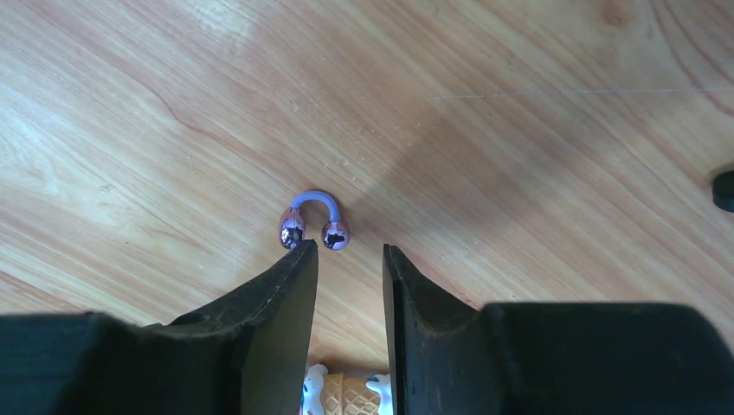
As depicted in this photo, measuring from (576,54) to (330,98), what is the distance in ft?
0.259

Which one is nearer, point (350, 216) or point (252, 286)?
point (252, 286)

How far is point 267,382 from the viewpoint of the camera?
0.076 metres

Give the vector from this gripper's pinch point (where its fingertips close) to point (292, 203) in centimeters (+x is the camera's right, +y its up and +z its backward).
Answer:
(-2.5, 1.9, -1.1)

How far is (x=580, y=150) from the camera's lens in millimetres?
128

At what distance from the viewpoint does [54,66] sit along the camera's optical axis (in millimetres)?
141

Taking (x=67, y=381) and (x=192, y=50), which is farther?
(x=192, y=50)

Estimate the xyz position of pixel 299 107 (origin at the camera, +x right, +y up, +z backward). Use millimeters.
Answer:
(-23, 35, -135)

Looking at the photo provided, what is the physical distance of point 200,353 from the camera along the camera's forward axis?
4.7cm

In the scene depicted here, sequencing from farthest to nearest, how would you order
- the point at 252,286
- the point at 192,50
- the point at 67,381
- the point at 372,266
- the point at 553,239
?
the point at 372,266 > the point at 553,239 > the point at 192,50 > the point at 252,286 > the point at 67,381

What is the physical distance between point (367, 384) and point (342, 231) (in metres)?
0.106

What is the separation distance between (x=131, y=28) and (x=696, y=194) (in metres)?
0.207

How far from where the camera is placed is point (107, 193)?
0.575ft

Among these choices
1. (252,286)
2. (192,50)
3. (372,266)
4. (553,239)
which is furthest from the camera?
(372,266)

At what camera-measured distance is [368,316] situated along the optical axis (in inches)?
7.77

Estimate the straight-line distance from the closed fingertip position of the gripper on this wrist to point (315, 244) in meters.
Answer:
0.019

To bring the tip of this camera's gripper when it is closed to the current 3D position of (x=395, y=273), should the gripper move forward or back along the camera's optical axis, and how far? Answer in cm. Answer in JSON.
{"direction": "back", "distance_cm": 4.4}

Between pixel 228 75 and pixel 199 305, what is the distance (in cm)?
14.2

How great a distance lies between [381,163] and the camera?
0.470 feet

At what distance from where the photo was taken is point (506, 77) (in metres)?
0.118

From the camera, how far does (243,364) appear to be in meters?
0.061

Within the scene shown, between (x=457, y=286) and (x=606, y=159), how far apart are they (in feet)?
0.269

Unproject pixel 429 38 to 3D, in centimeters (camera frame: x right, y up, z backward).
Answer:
(2.1, 5.2, -11.5)

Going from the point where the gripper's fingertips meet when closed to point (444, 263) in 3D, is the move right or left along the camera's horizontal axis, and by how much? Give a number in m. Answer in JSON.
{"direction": "right", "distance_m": 0.042}

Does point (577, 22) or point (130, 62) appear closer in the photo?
point (577, 22)

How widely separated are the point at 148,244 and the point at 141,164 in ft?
0.165

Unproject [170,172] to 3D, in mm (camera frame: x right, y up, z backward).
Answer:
(-84, 14, -162)
